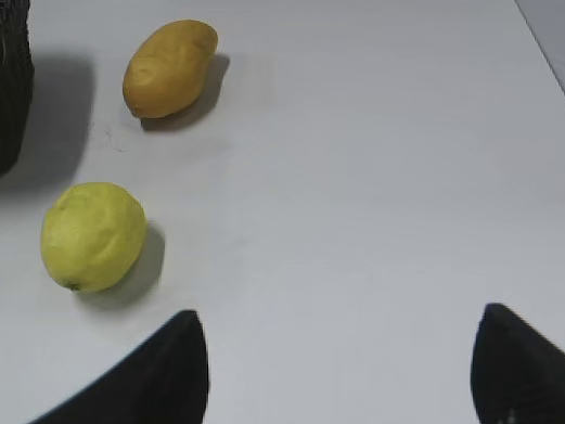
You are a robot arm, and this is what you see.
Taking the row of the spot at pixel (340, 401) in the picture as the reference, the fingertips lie above it.
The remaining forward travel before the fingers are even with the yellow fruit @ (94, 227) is 21.0 centimeters.
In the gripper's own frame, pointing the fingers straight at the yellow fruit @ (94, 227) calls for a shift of 15.1 centimeters left and 5.7 centimeters down.
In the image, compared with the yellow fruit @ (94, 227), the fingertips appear lower.
